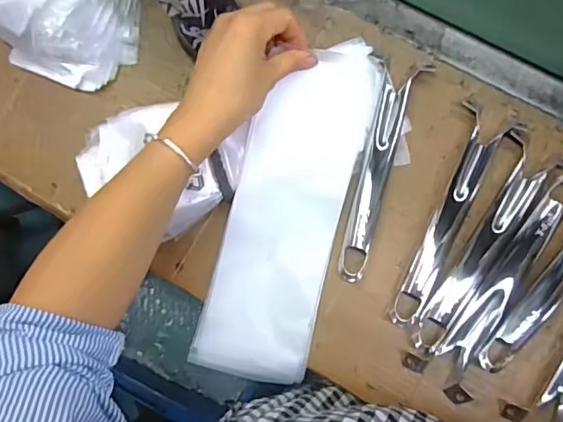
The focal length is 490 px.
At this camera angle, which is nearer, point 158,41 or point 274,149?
point 274,149

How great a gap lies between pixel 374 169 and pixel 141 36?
0.894ft

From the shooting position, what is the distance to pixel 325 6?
1.621ft

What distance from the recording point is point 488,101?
1.524 feet

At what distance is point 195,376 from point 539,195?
2.330ft

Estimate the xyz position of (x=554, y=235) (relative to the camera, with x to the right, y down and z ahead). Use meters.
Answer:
(0.242, 0.022, 0.430)

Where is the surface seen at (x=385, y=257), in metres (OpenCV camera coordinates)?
(0.097, 0.043, 0.457)

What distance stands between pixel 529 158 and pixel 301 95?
22.2 centimetres

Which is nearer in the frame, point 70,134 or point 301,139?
point 301,139

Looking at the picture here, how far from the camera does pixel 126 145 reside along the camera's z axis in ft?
1.442

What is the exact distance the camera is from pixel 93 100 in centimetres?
49.6

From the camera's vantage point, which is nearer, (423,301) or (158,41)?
(423,301)

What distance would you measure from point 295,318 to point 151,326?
1.797 feet

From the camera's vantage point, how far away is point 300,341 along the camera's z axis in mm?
454

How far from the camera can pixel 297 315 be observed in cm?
45.7

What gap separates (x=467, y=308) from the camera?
1.406 ft

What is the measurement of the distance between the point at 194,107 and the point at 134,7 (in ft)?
0.640

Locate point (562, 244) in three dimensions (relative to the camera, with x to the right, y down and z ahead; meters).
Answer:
(0.249, 0.029, 0.430)

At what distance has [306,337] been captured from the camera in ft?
1.488

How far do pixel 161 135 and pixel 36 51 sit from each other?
0.194 m

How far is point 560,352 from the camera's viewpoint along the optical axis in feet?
1.400
